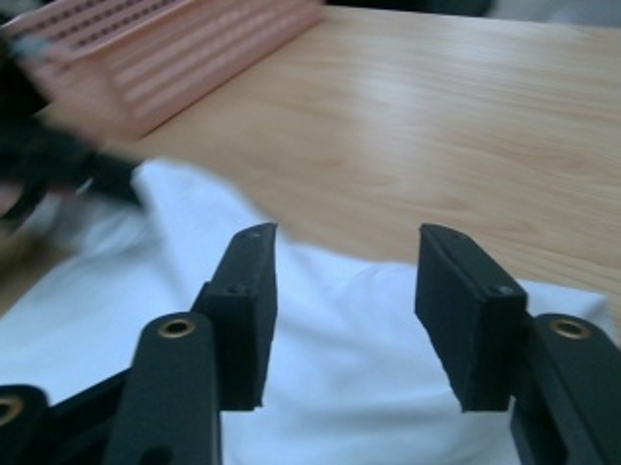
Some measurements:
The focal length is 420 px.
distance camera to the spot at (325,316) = 20.6 centimeters.
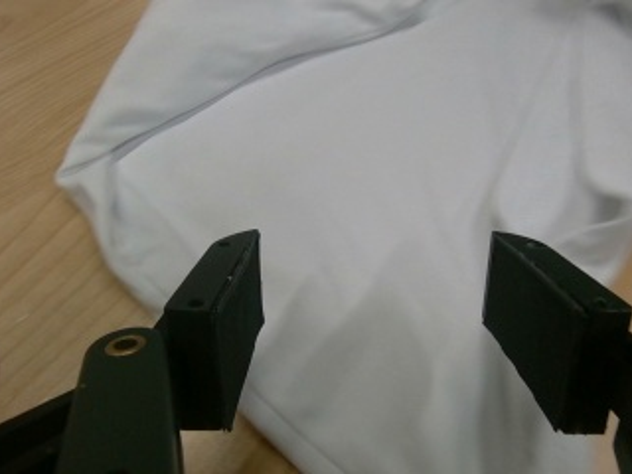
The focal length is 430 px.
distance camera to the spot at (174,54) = 18.5 centimeters.
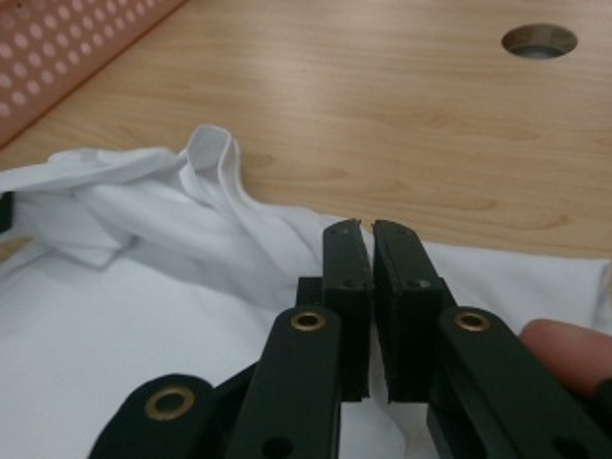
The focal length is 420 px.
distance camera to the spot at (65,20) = 35.7 centimeters.
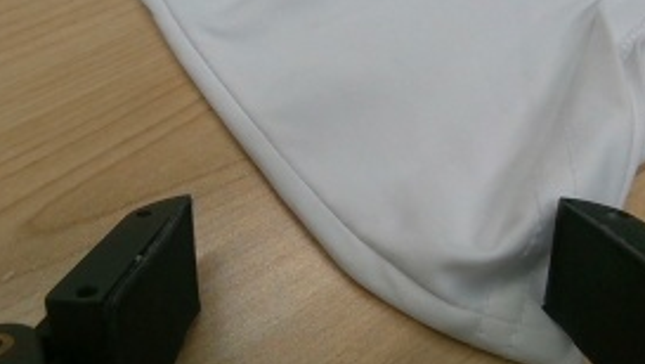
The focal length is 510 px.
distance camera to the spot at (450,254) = 11.3 centimeters.
